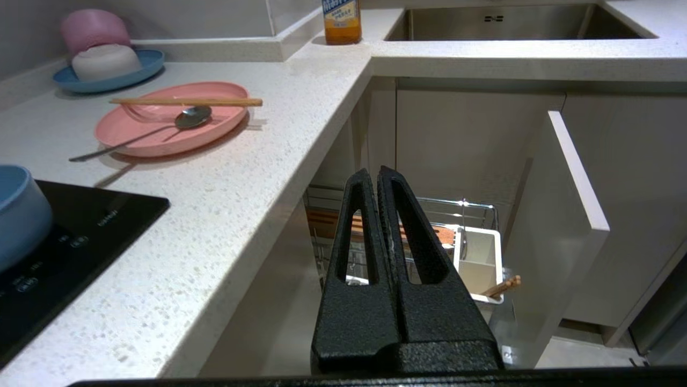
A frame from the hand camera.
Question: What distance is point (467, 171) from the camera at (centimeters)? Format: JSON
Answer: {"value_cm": 80.0}

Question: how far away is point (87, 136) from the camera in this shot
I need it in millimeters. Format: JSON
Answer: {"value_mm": 495}

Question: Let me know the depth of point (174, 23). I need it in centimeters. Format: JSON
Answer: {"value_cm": 72.4}

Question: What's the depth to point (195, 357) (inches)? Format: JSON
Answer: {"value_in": 9.8}

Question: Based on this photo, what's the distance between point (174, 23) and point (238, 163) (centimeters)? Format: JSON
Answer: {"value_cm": 50.7}

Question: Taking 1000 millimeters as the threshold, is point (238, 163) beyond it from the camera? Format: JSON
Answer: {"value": false}

